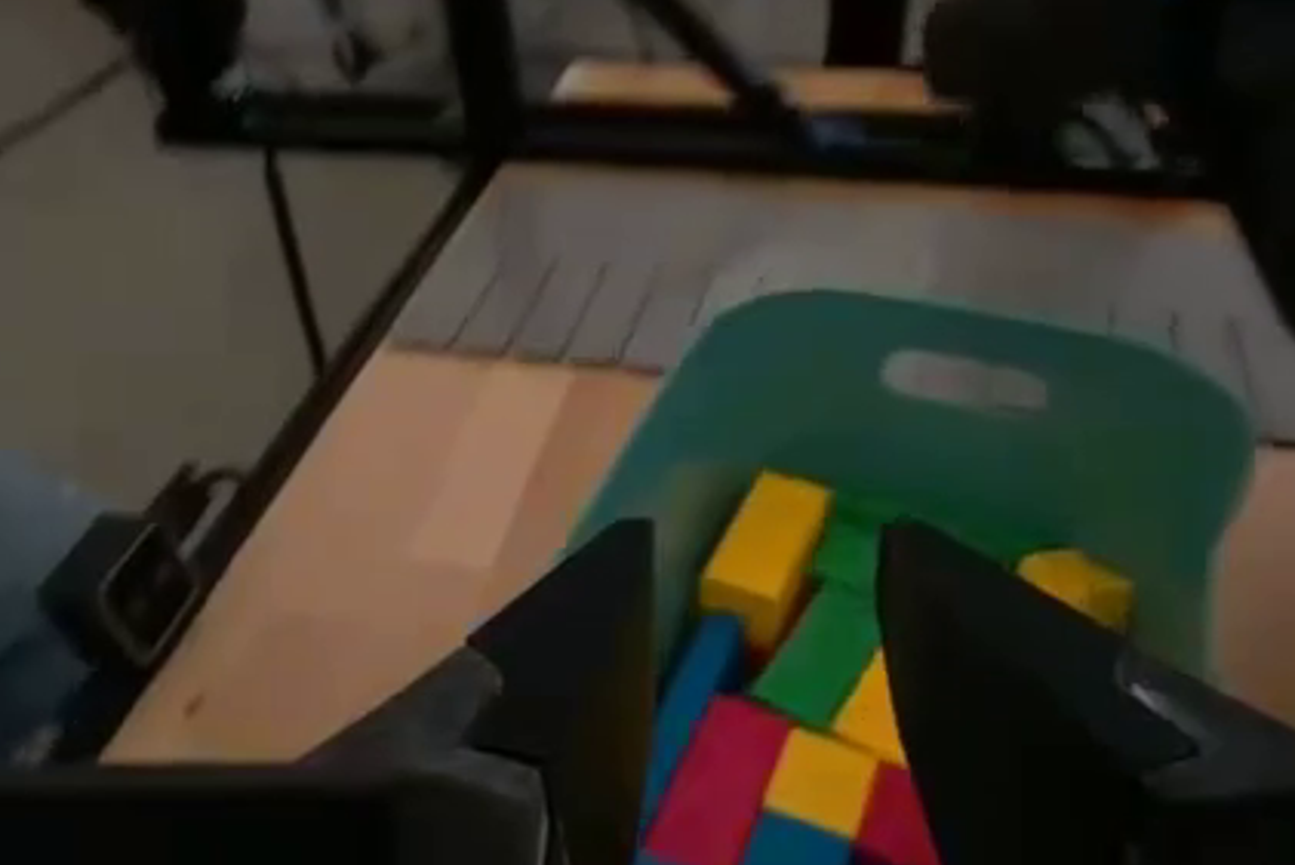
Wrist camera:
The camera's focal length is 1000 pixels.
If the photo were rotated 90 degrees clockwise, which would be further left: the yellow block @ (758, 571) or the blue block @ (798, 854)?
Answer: the blue block
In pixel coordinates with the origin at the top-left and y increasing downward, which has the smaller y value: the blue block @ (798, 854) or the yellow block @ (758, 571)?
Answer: the yellow block
